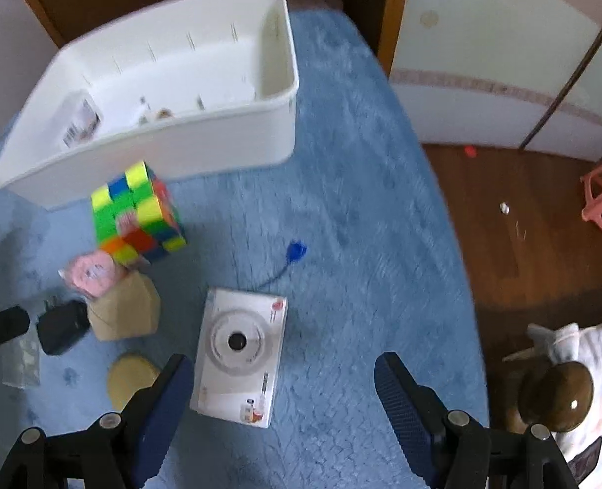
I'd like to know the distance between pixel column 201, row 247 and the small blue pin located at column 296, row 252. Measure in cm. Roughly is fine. 7 centimeters
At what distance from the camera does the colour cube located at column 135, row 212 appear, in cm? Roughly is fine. 19 centimeters
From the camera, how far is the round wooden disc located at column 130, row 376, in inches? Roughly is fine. 7 inches
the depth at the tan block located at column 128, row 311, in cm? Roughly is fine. 19 centimeters
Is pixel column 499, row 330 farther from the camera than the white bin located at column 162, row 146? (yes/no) yes
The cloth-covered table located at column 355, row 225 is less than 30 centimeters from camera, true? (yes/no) yes
